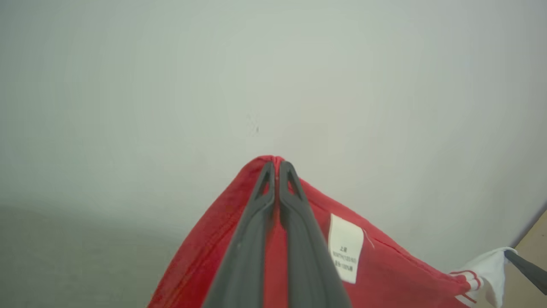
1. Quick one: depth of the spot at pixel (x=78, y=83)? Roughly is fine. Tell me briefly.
From the viewpoint of this photo, the spot at pixel (x=78, y=83) is 34 centimetres away.
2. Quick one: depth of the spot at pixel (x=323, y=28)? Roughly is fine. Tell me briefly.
From the viewpoint of this photo, the spot at pixel (x=323, y=28) is 39 centimetres away.
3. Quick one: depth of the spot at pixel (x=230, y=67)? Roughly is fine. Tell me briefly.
From the viewpoint of this photo, the spot at pixel (x=230, y=67) is 39 centimetres away.
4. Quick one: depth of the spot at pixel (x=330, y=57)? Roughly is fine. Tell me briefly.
From the viewpoint of this photo, the spot at pixel (x=330, y=57) is 41 centimetres away.
